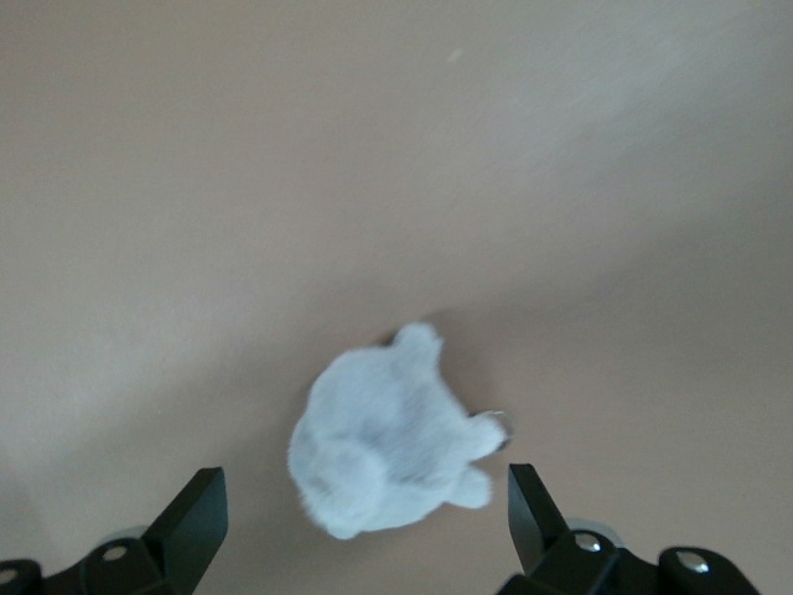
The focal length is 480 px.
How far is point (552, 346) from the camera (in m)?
0.269
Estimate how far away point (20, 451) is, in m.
0.296
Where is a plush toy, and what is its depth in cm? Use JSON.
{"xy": [384, 446], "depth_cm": 25.3}
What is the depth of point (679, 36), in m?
0.250
